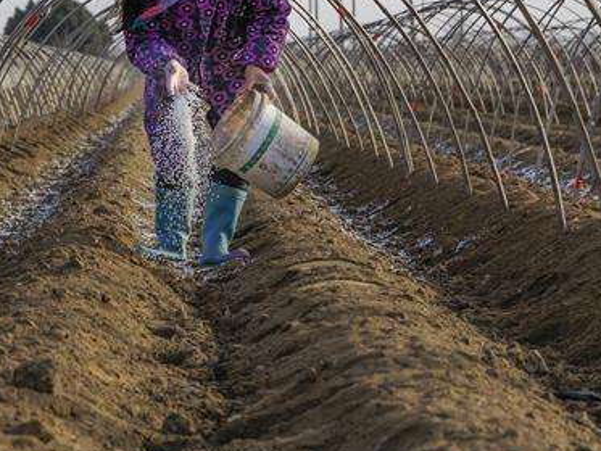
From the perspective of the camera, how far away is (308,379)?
5.26 m

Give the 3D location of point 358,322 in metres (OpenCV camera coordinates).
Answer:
(0.23, 0.40, 5.91)

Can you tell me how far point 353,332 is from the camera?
5723mm

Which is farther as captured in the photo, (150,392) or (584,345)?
(584,345)

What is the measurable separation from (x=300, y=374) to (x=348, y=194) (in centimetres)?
900

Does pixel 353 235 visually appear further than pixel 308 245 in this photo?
Yes

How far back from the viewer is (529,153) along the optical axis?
1652 centimetres

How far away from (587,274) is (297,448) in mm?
3283

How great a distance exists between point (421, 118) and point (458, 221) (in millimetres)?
18527

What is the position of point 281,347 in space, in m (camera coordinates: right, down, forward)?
(-0.08, 0.50, 5.95)

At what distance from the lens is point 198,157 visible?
8316 mm

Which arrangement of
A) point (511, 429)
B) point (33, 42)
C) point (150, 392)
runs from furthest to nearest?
point (33, 42)
point (150, 392)
point (511, 429)

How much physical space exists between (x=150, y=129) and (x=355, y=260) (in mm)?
1402

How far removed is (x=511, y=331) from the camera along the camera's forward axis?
22.7 feet

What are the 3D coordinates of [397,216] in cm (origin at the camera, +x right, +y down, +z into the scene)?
(79, -8, 1179)

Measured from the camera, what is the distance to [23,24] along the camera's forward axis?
12626 millimetres

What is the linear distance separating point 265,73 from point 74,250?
4.71 ft

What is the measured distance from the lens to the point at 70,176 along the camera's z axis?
53.8 feet

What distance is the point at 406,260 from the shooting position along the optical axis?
31.5ft

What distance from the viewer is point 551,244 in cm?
829

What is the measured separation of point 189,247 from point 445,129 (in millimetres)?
13627

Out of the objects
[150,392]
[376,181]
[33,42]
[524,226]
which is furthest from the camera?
[33,42]
